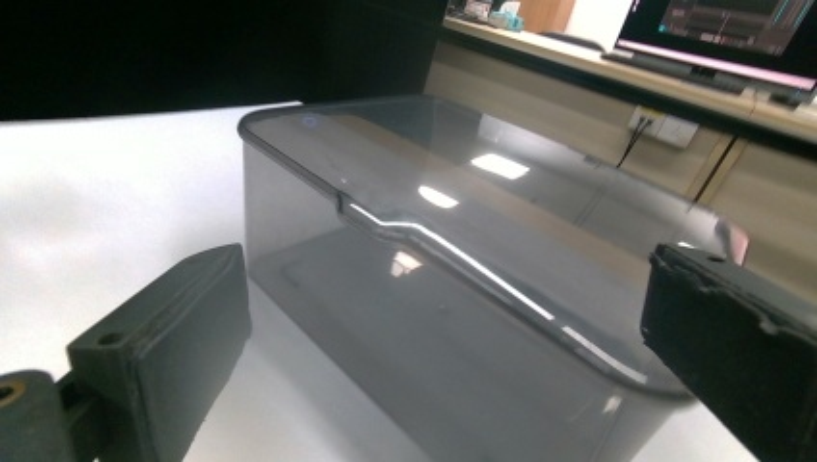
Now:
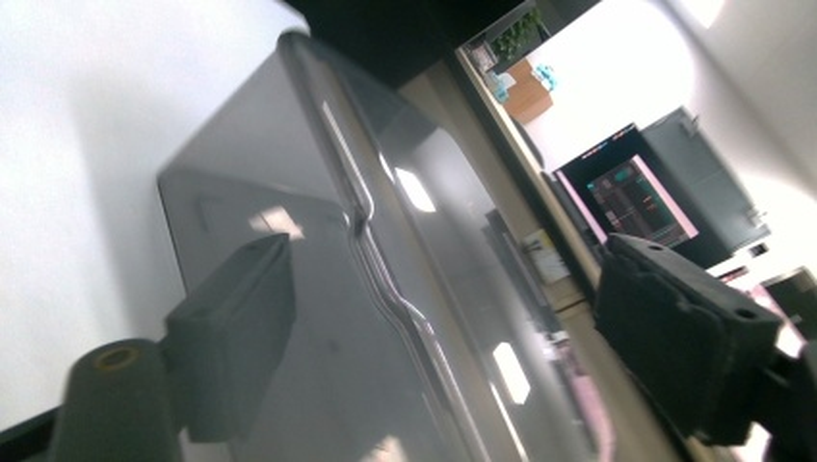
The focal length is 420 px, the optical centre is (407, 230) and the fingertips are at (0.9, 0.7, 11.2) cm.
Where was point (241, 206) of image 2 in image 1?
[318, 255]
